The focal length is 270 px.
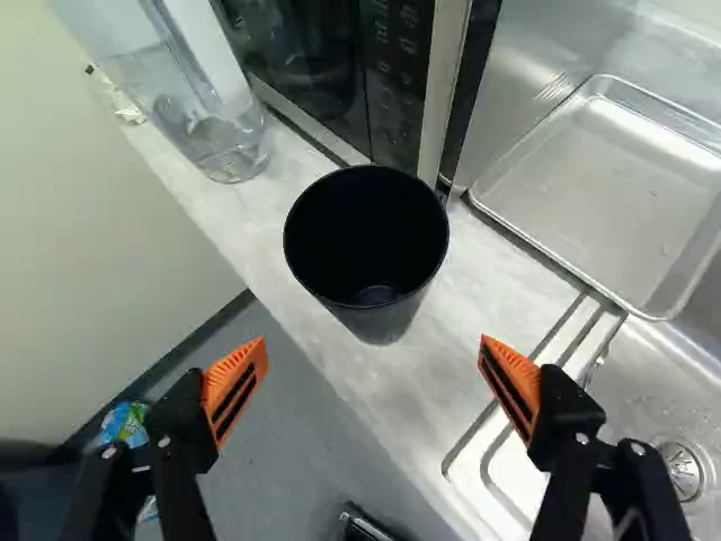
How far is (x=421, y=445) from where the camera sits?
0.792ft

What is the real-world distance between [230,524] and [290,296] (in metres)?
0.959

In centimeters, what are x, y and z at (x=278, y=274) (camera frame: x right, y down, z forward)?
(-11.1, -1.1, 32.0)

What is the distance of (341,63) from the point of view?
219 mm

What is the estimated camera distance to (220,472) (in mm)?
874

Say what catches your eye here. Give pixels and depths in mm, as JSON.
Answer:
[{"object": "metal tray", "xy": [608, 186], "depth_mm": 317}, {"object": "black cup", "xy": [367, 254], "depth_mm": 239}, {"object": "microwave", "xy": [394, 85], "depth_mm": 195}]

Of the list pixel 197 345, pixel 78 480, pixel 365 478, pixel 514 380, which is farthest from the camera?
pixel 197 345

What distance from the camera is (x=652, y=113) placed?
1.136ft

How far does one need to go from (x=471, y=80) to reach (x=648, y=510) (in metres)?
0.222

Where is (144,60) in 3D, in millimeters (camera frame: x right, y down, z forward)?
(-196, -194, 223)

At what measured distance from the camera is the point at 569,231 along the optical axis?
0.964 feet

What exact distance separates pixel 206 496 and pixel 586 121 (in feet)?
4.362

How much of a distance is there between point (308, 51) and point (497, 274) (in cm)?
28.5

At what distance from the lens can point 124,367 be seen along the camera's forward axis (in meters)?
1.041

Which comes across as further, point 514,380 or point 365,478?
point 365,478

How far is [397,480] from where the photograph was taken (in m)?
0.827

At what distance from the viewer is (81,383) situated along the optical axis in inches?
37.18

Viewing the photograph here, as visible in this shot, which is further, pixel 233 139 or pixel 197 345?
pixel 197 345
